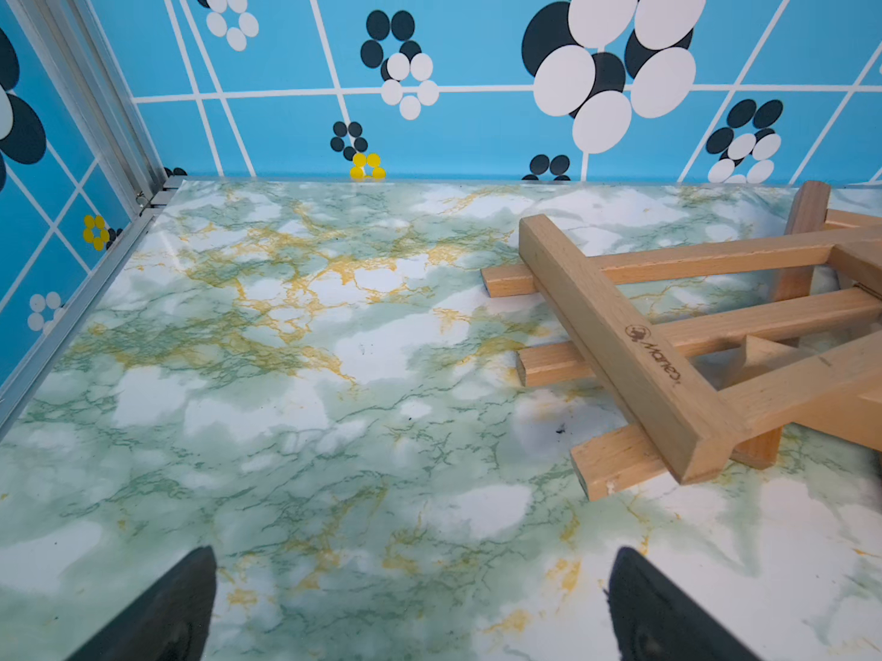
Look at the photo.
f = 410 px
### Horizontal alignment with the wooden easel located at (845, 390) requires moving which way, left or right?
The lateral correction needed for the wooden easel located at (845, 390) is to the right.

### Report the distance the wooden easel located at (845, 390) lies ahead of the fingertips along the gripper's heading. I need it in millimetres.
The axial distance from the jaws to the wooden easel located at (845, 390) is 93 mm.

